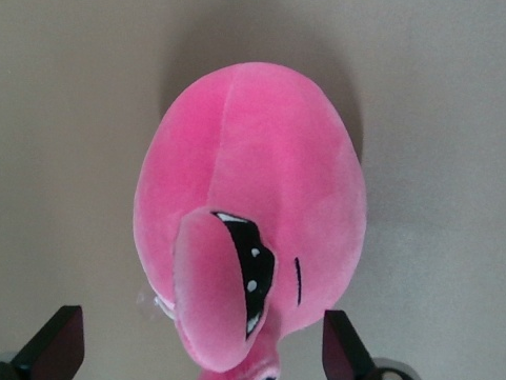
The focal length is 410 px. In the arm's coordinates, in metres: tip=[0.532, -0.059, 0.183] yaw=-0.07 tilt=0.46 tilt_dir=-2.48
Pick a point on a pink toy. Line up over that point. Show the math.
Pink toy: pixel (237, 278)
Spot straight below the gripper: (203, 334)
Offset right in the image ~ 0.012 m
Offset up in the image ~ 0.024 m
Image right, in the arm's axes = (cos(yaw), sin(yaw)) = (cos(-0.07), sin(-0.07)) = (0.998, -0.070)
Image up, in the arm's axes = (-sin(yaw), cos(yaw)) = (0.070, 0.998)
Move = offset right * image right + offset up * image up = 0.012 * (0.998, -0.070) + 0.024 * (0.070, 0.998) = (0.014, 0.023) m
Target = tip + move = (0.532, -0.059) + (0.014, 0.023) = (0.546, -0.036) m
Length of the move = sqrt(0.014**2 + 0.023**2) = 0.027 m
Lined up already (within 0.02 m)? 0.027 >= 0.02, so no
